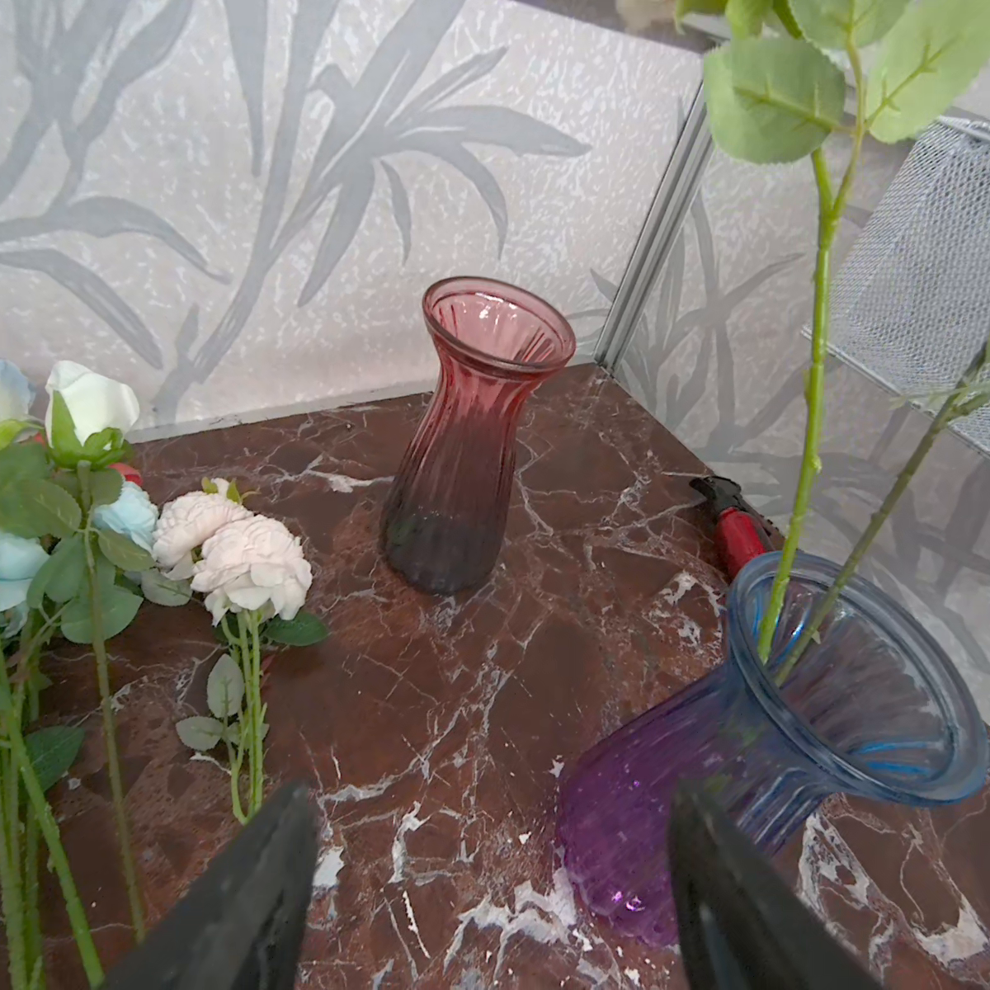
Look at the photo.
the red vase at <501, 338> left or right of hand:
right
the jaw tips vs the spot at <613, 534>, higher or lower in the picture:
lower
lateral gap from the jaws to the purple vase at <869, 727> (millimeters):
right: 165
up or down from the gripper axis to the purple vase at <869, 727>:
down
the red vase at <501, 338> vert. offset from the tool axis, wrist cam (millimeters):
up: 4
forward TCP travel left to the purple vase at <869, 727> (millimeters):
107
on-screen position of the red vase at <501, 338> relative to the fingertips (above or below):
above
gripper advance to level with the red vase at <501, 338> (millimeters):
329
